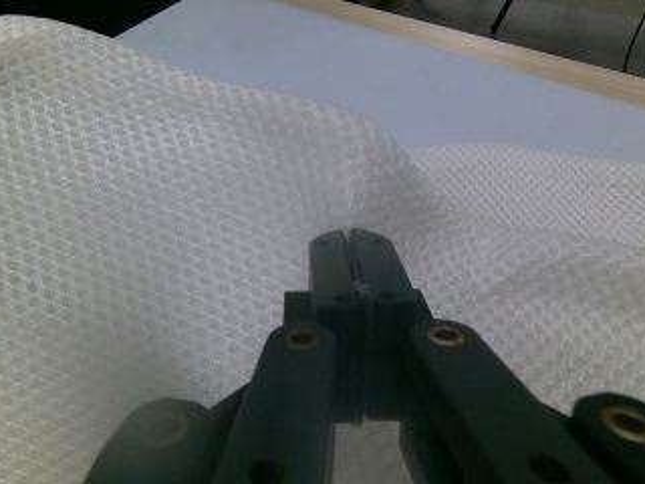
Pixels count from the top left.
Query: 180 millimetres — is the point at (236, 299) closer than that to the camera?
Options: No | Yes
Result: Yes
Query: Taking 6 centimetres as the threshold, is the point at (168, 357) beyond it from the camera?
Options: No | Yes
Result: Yes
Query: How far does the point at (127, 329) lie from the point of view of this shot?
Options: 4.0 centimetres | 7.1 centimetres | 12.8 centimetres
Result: 12.8 centimetres
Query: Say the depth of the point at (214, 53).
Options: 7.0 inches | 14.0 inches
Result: 14.0 inches
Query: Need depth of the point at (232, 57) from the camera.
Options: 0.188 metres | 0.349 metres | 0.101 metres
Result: 0.349 metres
